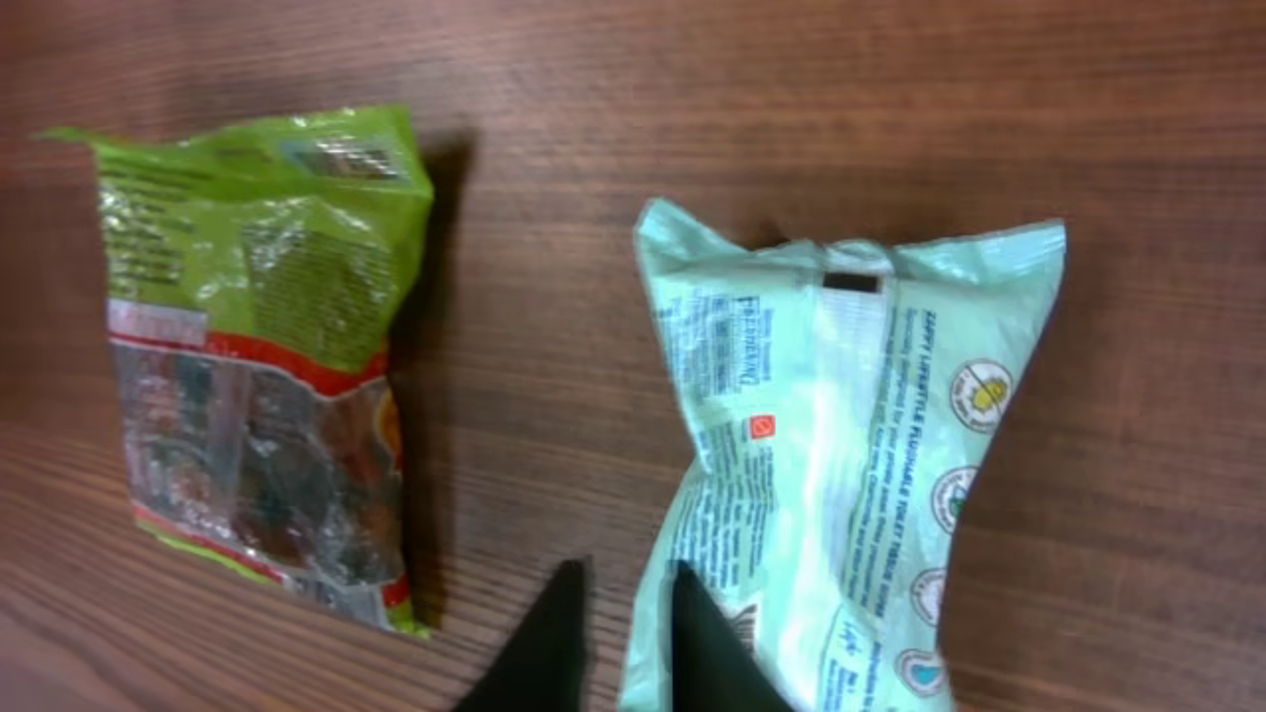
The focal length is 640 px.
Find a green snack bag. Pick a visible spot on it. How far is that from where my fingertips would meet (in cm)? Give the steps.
Where the fingertips would meet: at (625, 589), depth ≈ 9.5 cm
Green snack bag: at (266, 214), depth ≈ 19.6 cm
Ahead = object depth − fingertip depth = 19.6 − 9.5 = 10.1 cm
Right of the fingertips ≈ -11.1 cm
Down from the fingertips ≈ -7.8 cm
Distance = √(ahead² + right² + down²) = √(10.1² + (-11.1)² + (-7.8)²) = 16.9 cm
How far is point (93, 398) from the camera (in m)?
0.29
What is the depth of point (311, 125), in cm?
18.0
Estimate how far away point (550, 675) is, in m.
0.06
